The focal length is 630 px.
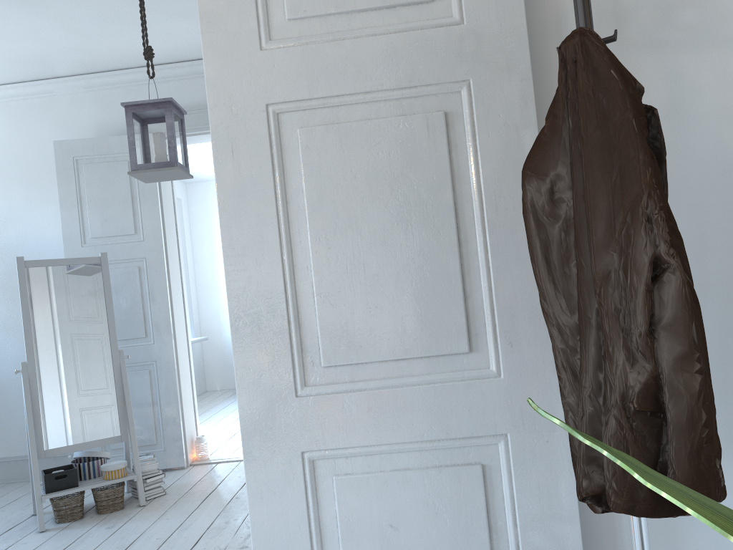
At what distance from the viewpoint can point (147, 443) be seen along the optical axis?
4.37 meters

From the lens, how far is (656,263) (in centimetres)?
85

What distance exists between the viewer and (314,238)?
1.30m

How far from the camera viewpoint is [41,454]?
351cm

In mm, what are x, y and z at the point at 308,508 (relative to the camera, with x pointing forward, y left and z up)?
(1301, 120, -455)

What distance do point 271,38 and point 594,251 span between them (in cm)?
81

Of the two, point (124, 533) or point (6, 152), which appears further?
point (6, 152)

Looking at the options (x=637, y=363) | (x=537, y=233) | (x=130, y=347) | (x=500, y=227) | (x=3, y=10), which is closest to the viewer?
(x=637, y=363)

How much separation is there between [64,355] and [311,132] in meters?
2.95

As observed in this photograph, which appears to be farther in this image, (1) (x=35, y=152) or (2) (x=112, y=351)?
(1) (x=35, y=152)

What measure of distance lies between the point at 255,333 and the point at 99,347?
2818mm

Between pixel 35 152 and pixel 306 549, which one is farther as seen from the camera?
pixel 35 152

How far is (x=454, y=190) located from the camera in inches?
50.8

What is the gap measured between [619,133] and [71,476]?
3528mm

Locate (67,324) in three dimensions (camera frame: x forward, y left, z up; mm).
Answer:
(3695, 1740, -218)

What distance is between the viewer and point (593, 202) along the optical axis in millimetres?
906

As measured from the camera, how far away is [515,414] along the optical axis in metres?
1.27

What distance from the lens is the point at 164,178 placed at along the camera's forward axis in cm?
295

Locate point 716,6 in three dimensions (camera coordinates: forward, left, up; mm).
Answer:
(1337, -737, 591)

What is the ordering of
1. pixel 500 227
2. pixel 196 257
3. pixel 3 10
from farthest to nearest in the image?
pixel 196 257 > pixel 3 10 > pixel 500 227

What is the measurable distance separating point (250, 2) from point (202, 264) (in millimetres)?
7492

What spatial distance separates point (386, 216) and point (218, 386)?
765 cm

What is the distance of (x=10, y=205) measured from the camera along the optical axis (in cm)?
457
